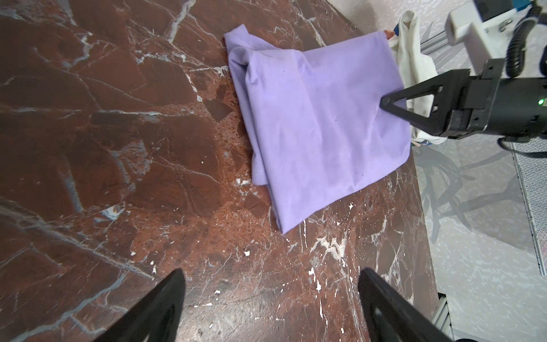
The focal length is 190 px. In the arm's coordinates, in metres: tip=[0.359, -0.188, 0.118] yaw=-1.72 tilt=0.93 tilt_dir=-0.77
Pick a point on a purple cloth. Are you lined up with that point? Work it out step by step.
Purple cloth: at (327, 143)
Going straight down, the gripper lands at: (198, 254)
Gap right in the picture: about 0.144 m
Gap up in the picture: about 0.122 m
Picture right, in the arm's axes = (cos(yaw), sin(yaw)) = (cos(-1.72), sin(-1.72)) = (-0.149, -0.989)
Picture up, in the arm's axes = (-sin(yaw), cos(yaw)) = (0.989, -0.149)
Move = gap right * picture right + gap up * picture up = 0.144 * (-0.149, -0.989) + 0.122 * (0.989, -0.149) = (0.099, -0.161) m
Target = tip + move = (0.359, -0.188) + (0.099, -0.161) = (0.458, -0.349) m
Length of the move = sqrt(0.099^2 + (-0.161)^2) = 0.189 m
Lined up (within 0.02 m)? 0.189 >= 0.02, so no
